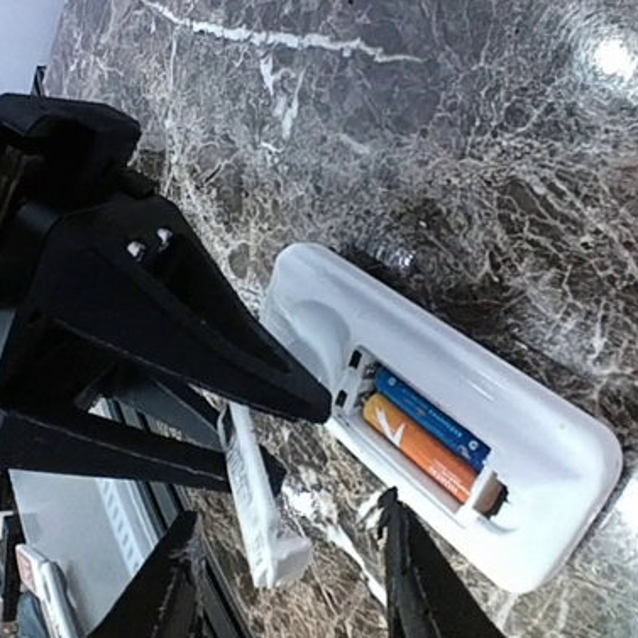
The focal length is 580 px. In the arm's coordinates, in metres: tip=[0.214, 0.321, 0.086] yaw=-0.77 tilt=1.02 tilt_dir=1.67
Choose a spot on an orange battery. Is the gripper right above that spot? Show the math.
Orange battery: at (445, 467)
Going straight down, the gripper lands at: (294, 534)
Offset right in the picture: about -0.010 m, after correcting for the viewing angle (in raw pixels, the point is right of the landing spot)
Offset up in the picture: about 0.000 m
Picture right, in the arm's axes = (cos(yaw), sin(yaw)) = (cos(-0.77), sin(-0.77)) = (0.718, -0.696)
Picture up, in the arm's axes = (-sin(yaw), cos(yaw)) = (0.696, 0.718)
Move = offset right * picture right + offset up * picture up = -0.010 * (0.718, -0.696) + 0.000 * (0.696, 0.718) = (-0.007, 0.007) m
Goal = tip + move = (0.214, 0.321) + (-0.007, 0.007) = (0.207, 0.328) m
Length of the move = sqrt((-0.007)^2 + 0.007^2) = 0.010 m
Lined up (within 0.02 m)? 0.010 < 0.02, so yes
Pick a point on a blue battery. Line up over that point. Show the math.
Blue battery: at (400, 393)
Going straight down, the gripper lands at: (294, 534)
Offset right in the picture: about -0.025 m, after correcting for the viewing angle (in raw pixels, the point is right of the landing spot)
Offset up in the picture: about 0.019 m
Picture right, in the arm's axes = (cos(yaw), sin(yaw)) = (cos(-0.77), sin(-0.77)) = (0.718, -0.696)
Picture up, in the arm's axes = (-sin(yaw), cos(yaw)) = (0.696, 0.718)
Move = offset right * picture right + offset up * picture up = -0.025 * (0.718, -0.696) + 0.019 * (0.696, 0.718) = (-0.005, 0.031) m
Goal = tip + move = (0.214, 0.321) + (-0.005, 0.031) = (0.209, 0.352) m
Length of the move = sqrt((-0.005)^2 + 0.031^2) = 0.031 m
Already lined up (within 0.02 m)? 0.031 >= 0.02, so no
